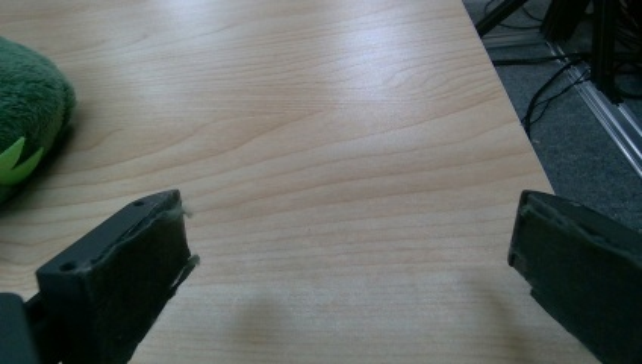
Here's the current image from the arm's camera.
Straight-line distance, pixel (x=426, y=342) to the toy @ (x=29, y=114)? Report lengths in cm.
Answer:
18.3cm
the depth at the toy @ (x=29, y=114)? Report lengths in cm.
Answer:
Looks like 14.4cm.
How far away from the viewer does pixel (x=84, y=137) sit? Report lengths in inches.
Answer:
Somewhere near 6.8in.
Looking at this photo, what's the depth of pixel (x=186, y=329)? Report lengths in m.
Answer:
0.108m from the camera.
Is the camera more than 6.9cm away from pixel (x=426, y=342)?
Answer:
yes
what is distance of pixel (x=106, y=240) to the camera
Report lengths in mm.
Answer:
That's 62mm.
